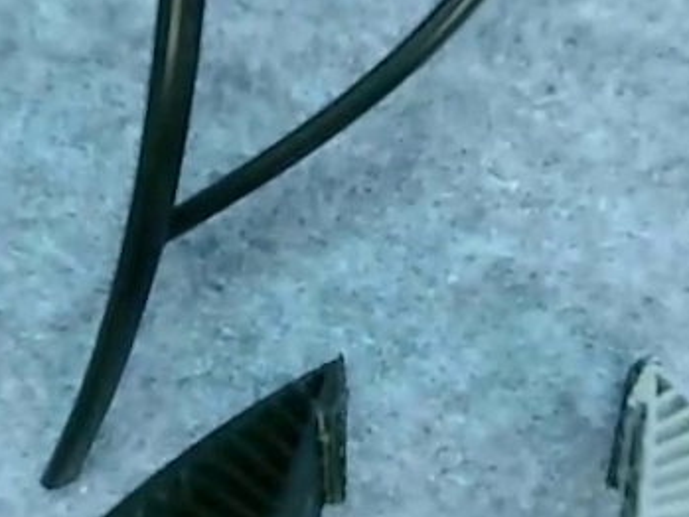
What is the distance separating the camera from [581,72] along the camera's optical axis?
10.5 cm

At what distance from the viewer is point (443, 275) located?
0.113 metres

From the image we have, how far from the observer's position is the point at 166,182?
0.106m

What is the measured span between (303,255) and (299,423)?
0.021 m

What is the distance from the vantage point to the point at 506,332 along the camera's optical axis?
0.115 meters

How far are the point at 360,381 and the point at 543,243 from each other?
0.030 m

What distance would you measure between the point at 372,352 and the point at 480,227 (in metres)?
0.022

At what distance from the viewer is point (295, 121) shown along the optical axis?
110 mm

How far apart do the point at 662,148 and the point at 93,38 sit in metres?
0.070

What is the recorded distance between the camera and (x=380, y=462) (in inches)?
4.77

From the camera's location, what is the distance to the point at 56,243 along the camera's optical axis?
11.7cm

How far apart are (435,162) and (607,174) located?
2.1 centimetres

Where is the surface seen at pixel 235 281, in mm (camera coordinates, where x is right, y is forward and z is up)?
(-14, 116, -3)

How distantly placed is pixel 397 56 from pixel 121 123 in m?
0.035

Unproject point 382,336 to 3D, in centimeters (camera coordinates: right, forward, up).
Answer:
(0.5, 11.6, -1.0)

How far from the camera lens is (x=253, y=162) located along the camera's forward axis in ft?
0.360

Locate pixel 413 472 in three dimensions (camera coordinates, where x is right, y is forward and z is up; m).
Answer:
(0.009, 0.121, -0.029)

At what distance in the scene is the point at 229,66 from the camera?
0.357 ft
